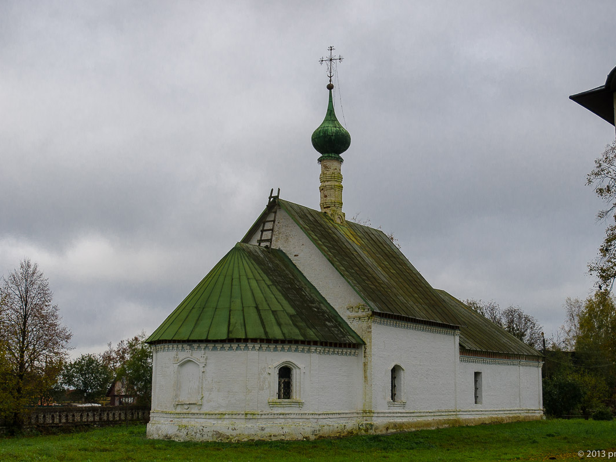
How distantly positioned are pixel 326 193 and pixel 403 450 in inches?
507

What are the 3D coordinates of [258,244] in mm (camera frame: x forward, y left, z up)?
(26322, 1897, -540)

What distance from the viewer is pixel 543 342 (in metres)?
54.3

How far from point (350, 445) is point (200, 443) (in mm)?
4456

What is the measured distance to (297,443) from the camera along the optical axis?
20.4 meters

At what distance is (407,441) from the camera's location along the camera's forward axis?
862 inches

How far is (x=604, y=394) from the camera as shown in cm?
4657

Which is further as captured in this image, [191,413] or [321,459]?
[191,413]

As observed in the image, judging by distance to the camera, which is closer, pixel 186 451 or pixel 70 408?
pixel 186 451

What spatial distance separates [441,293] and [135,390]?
17986 mm

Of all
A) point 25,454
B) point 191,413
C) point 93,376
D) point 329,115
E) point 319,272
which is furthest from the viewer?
point 93,376

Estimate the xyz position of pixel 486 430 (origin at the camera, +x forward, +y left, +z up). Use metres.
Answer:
(26.98, -7.04, -7.88)

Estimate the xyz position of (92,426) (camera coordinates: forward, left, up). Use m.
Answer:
(28.34, 8.96, -8.15)

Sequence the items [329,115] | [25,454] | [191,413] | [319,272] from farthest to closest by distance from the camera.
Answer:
[329,115]
[319,272]
[191,413]
[25,454]

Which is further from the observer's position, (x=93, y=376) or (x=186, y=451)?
(x=93, y=376)

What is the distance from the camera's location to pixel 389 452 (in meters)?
19.9

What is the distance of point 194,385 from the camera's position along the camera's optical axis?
21.1 metres

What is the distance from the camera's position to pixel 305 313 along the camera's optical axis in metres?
23.0

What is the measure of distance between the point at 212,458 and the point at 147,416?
15760mm

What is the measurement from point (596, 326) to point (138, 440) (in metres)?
37.4

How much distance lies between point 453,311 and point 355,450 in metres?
14.3

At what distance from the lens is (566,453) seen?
63.1 ft

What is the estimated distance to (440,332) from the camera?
27.7 metres
